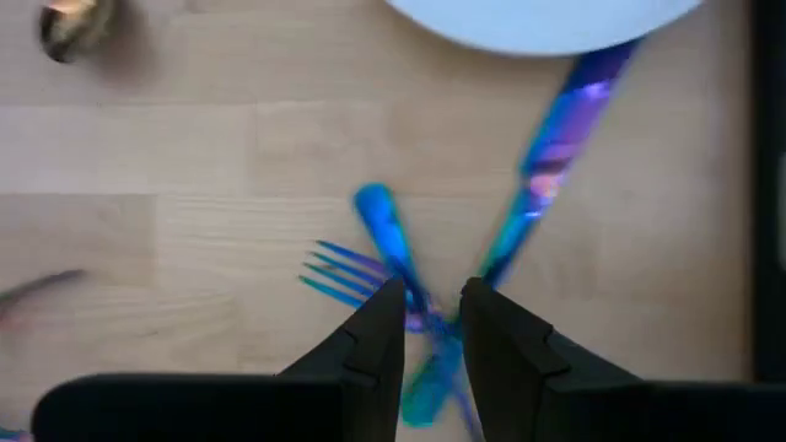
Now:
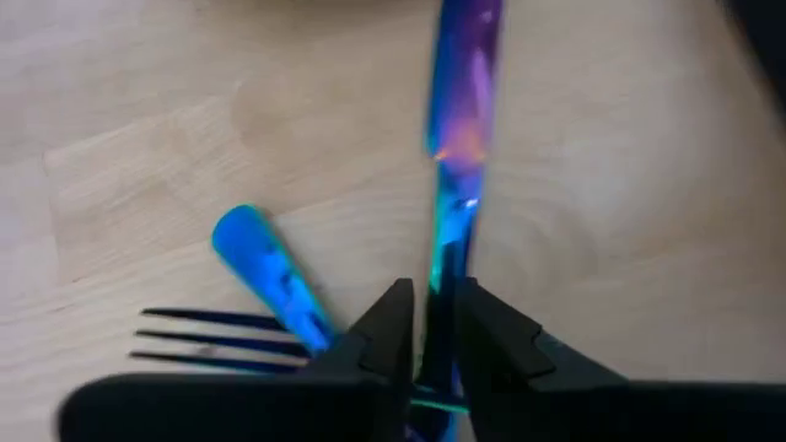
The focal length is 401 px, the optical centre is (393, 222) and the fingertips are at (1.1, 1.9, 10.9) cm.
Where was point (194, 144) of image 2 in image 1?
[354, 130]
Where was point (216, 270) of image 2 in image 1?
[352, 218]
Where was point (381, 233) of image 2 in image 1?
[461, 230]
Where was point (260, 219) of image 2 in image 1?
[388, 197]
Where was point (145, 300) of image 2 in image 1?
[303, 223]
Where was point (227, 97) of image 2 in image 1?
[384, 105]
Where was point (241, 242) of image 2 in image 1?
[377, 210]
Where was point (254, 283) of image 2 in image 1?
[376, 237]
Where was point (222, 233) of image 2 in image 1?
[365, 200]
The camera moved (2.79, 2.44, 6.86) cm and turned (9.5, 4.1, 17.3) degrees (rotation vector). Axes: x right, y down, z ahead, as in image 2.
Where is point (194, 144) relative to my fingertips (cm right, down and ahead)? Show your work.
Same point in image 1: (354, 130)
Lens distortion: small
With the camera's turn undone = (354, 130) rotated by (-9.5, -4.1, -17.3) degrees = (311, 216)
Parallax in x = 311 - 194 = 117 px
Pixels from centre = 311 - 393 = -82 px
Depth = (focal length * move right - pixels from centre * move ahead) / parallax = (401 * 2.79 - (-82) * 6.86) / 117 = (1118.79 - (-562.52)) / 117 = 1681.31 / 117 = 14.4 cm
Right of the camera = (x - centre x) * depth / focal length = (194 - 393) * 14.4 / 401 = -7.1 cm
Down from the camera = (y - centre y) * depth / focal length = (144 - 222) * 14.4 / 401 = -2.8 cm
Offset = (right, down, depth) - fingertips = (-7.1, -2.8, 14.4) - (1.1, 1.9, 10.9) = (-8.2, -4.7, 3.5) cm
Between the fingers? no
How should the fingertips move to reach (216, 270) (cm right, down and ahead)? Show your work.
Same point in image 1: (352, 218)
Lens distortion: small
With the camera's turn undone = (352, 218) rotated by (-9.5, -4.1, -17.3) degrees = (333, 301)
Parallax in x = 333 - 216 = 117 px
Pixels from centre = 333 - 393 = -60 px
Depth = (focal length * move right - pixels from centre * move ahead) / parallax = (401 * 2.79 - (-60) * 6.86) / 117 = (1118.79 - (-411.6)) / 117 = 1530.39 / 117 = 13.1 cm
Right of the camera = (x - centre x) * depth / focal length = (216 - 393) * 13.1 / 401 = -5.8 cm
Down from the camera = (y - centre y) * depth / focal length = (270 - 222) * 13.1 / 401 = 1.6 cm
Offset = (right, down, depth) - fingertips = (-5.8, 1.6, 13.1) - (1.1, 1.9, 10.9) = (-6.9, -0.3, 2.2) cm
Between the fingers? no
